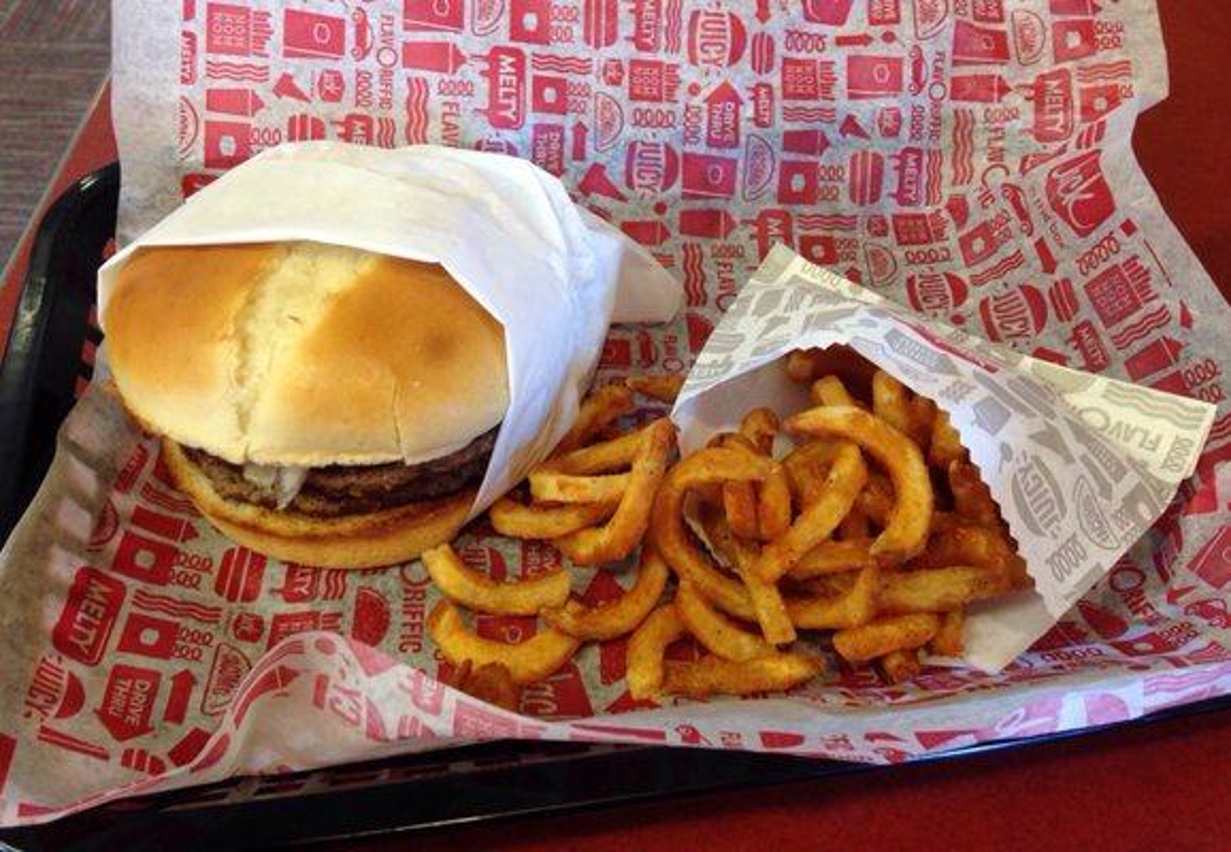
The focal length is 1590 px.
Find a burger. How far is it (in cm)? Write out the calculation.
Position in the image: (312, 392)
Edges: (107, 312), (486, 465)
Apparent span = √((486 − 107)² + (465 − 312)²) = 409 px
Physical span ≈ 11.4 cm
Depth = focal length × physical span ÷ apparent span = 1590 × 11.4 ÷ 409 = 44.3 cm
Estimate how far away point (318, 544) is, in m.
0.454
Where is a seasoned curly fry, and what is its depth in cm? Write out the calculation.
Position in the image: (897, 467)
Edges: (838, 407), (925, 542)
Apparent span = √((925 − 838)² + (542 − 407)²) = 161 px
Physical span ≈ 4.3 cm
Depth = focal length × physical span ÷ apparent span = 1590 × 4.3 ÷ 161 = 42.5 cm
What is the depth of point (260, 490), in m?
0.446
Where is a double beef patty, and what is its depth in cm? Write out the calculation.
Position in the image: (356, 482)
Edges: (214, 488), (482, 473)
Apparent span = √((482 − 214)² + (488 − 473)²) = 268 px
Physical span ≈ 7.6 cm
Depth = focal length × physical span ÷ apparent span = 1590 × 7.6 ÷ 268 = 45.1 cm
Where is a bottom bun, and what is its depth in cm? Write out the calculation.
Position in the image: (322, 531)
Edges: (179, 488), (450, 539)
Apparent span = √((450 − 179)² + (539 − 488)²) = 276 px
Physical span ≈ 7.9 cm
Depth = focal length × physical span ÷ apparent span = 1590 × 7.9 ÷ 276 = 45.5 cm
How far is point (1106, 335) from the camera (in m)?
0.524
